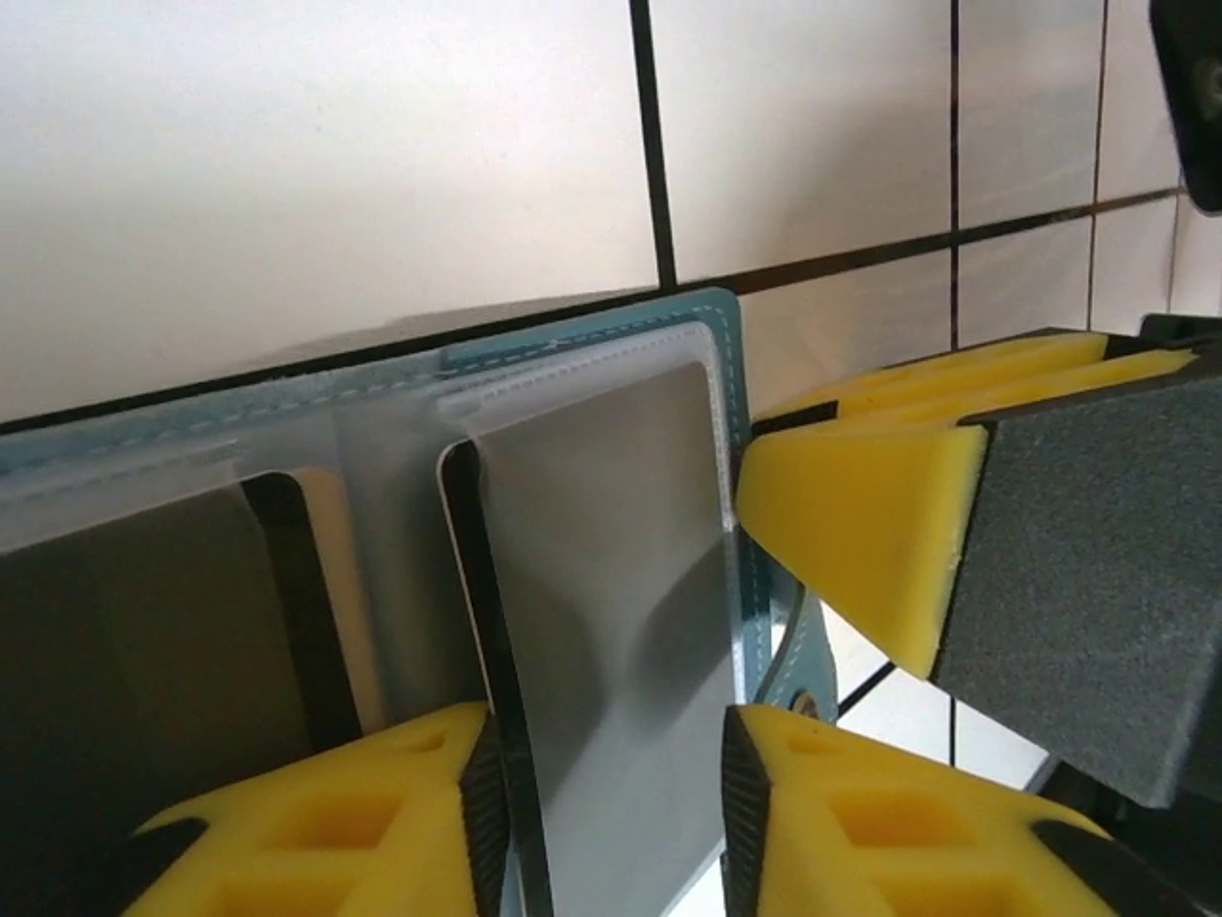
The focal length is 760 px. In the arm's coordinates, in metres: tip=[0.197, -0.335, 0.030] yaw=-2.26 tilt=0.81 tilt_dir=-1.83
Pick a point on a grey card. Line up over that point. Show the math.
Grey card: pixel (602, 614)
Where the gripper would land: (539, 695)
Gap right in the picture ≈ 0.012 m
Gap up in the picture ≈ 0.009 m
Picture right, in the arm's axes = (cos(yaw), sin(yaw)) = (cos(-2.26), sin(-2.26)) = (-0.636, -0.772)
Picture up, in the arm's axes = (-sin(yaw), cos(yaw)) = (0.772, -0.636)
Move = gap right · picture right + gap up · picture up = 0.012 · (-0.636, -0.772) + 0.009 · (0.772, -0.636) = (-0.001, -0.015) m
Goal = tip + move = (0.197, -0.335) + (-0.001, -0.015) = (0.196, -0.350) m
Distance to move = √((-0.001)² + (-0.015)²) = 0.015 m
Already lined up (within 0.02 m)? 0.015 < 0.02, so yes
